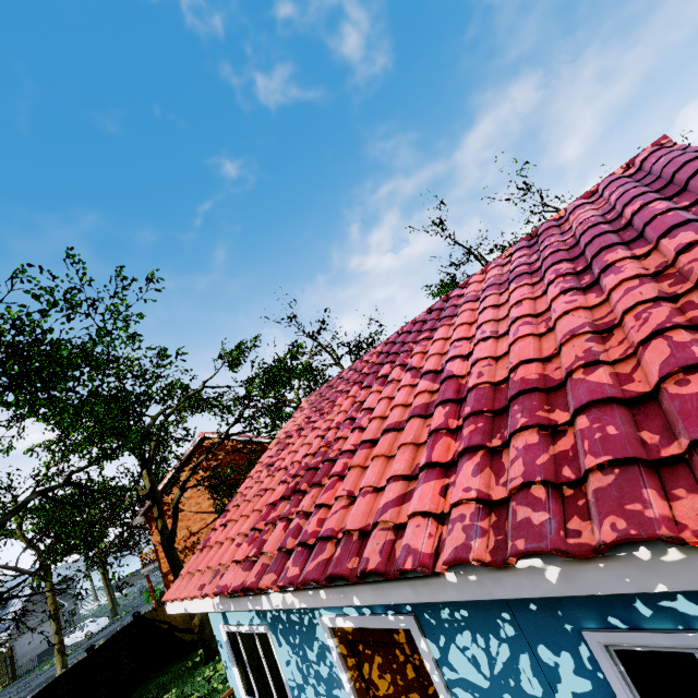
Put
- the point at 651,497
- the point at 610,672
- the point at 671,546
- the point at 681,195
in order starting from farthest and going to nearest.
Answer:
the point at 681,195
the point at 610,672
the point at 651,497
the point at 671,546

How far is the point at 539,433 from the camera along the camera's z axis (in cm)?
281

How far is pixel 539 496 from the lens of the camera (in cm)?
238

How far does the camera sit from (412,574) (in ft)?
9.39

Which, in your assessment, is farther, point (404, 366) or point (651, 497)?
point (404, 366)

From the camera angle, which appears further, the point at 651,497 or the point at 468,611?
the point at 468,611

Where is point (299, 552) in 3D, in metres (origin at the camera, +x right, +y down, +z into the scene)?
(-0.61, 2.50, 4.29)

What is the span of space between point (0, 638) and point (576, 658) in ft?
166

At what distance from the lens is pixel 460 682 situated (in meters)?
3.38

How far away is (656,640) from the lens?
2.31 metres

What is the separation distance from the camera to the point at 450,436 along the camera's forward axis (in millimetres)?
3805

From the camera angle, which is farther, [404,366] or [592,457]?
[404,366]

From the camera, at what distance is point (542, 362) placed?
3.56 metres

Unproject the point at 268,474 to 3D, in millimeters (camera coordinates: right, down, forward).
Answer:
(-1809, 2842, 7875)

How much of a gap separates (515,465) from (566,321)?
5.82 feet

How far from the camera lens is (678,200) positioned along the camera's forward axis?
388 cm

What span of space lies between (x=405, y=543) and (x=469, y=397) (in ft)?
5.68

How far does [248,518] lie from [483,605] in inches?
204

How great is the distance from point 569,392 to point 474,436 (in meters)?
0.90

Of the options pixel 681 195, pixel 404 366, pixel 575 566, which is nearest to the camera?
pixel 575 566

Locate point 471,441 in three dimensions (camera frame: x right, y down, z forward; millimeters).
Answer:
(1162, 873, 3307)

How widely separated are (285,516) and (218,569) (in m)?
1.75

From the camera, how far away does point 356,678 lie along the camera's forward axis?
4.42 meters
